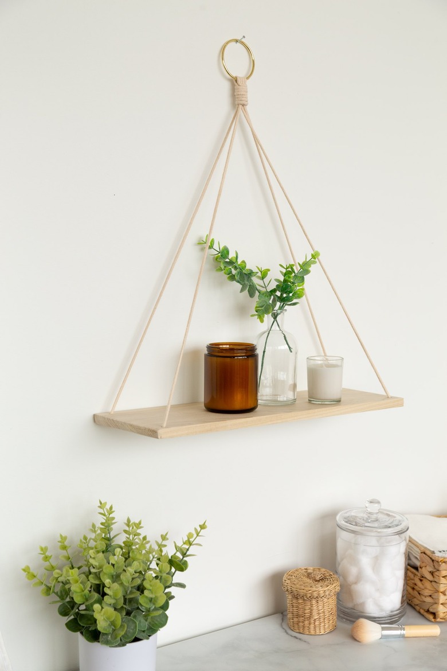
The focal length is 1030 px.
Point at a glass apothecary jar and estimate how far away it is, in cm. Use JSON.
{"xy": [371, 564], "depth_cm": 144.5}
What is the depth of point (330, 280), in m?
1.511
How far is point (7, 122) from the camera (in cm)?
123.9
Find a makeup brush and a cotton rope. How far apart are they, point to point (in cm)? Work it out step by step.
Makeup brush: at (390, 631), depth: about 141.4 cm
Cotton rope: at (263, 154), depth: about 142.7 cm
Offset across the image: about 68.1 cm
Depth offset = 142.7 - 141.4 = 1.3 cm
Distance = sqrt(offset across the image^2 + depth offset^2) = sqrt(68.1^2 + 1.3^2) = 68.1 cm
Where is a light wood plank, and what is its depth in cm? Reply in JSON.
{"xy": [224, 421], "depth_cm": 127.2}
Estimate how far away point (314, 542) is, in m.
1.529
